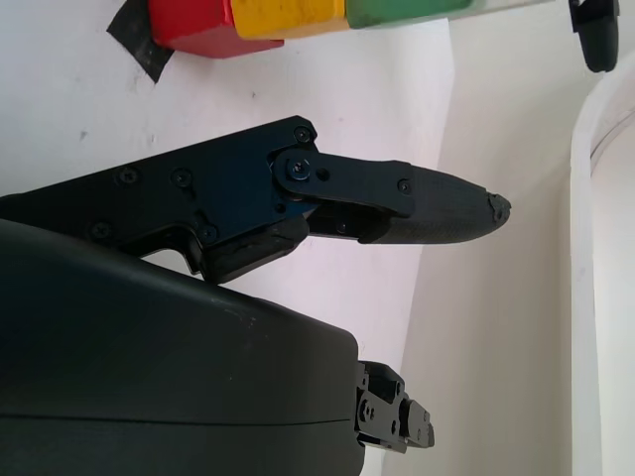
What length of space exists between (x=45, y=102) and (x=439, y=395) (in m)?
0.731

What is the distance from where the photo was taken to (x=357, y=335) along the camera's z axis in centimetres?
44.7

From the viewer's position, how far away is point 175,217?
80 mm

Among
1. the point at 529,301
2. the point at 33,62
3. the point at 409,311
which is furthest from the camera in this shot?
the point at 529,301

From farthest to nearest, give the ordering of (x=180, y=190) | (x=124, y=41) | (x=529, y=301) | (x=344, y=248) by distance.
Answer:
(x=529, y=301) → (x=344, y=248) → (x=124, y=41) → (x=180, y=190)

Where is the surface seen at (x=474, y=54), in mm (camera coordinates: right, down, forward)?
(411, -511, 1069)

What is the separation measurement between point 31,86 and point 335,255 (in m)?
0.282

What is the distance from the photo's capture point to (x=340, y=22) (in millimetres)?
155

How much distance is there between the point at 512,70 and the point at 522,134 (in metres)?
0.211

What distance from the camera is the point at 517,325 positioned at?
729mm

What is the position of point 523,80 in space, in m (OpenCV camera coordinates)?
(0.502, -0.402, 0.984)

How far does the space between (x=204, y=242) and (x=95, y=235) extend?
20 mm

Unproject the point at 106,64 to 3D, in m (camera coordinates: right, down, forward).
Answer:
(-0.093, -0.074, 0.164)

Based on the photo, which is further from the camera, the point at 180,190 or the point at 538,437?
the point at 538,437

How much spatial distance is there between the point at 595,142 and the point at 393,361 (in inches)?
27.71

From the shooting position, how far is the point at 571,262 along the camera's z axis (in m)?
0.633

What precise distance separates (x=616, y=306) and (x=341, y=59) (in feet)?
2.177

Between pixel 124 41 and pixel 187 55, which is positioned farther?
pixel 187 55

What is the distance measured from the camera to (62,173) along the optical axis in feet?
0.493

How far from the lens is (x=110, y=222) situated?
0.076 m

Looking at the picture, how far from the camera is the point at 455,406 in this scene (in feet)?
2.283

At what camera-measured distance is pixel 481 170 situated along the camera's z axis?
900 mm
